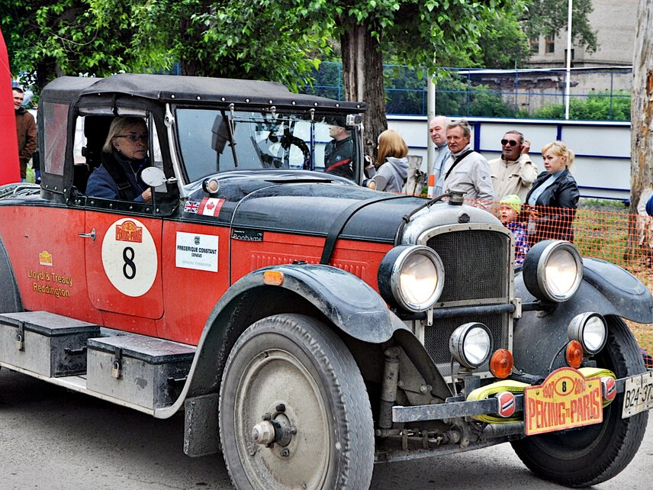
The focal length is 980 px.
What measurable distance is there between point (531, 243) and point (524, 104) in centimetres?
2916

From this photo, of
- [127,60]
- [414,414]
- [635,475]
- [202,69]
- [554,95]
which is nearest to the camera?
[414,414]

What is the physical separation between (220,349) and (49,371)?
4.50ft

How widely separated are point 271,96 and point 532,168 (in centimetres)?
404

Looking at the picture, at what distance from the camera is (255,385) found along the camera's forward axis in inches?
183

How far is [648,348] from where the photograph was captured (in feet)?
27.3

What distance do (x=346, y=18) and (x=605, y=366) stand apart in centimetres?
754

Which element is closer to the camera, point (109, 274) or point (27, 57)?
point (109, 274)

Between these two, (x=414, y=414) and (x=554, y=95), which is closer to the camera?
(x=414, y=414)

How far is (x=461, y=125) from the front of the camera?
27.8ft

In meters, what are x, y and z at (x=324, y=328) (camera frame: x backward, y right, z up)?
(-4.39, -0.01, -0.37)

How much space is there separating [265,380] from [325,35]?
9227 mm

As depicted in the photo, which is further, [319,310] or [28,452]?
[28,452]

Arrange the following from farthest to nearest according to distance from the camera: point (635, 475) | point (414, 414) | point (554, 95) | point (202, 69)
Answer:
point (554, 95) > point (202, 69) > point (635, 475) > point (414, 414)

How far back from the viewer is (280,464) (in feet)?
14.8

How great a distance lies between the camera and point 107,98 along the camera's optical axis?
19.2ft

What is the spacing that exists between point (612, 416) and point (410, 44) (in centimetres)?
788

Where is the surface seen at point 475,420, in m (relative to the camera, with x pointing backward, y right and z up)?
(-4.49, 0.68, -0.81)

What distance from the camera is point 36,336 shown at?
5839mm

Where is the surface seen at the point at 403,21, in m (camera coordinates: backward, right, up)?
(-11.72, 0.92, 2.66)

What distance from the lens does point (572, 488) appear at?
5131mm

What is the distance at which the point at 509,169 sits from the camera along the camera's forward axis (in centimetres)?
926

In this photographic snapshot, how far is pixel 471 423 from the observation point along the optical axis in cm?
452
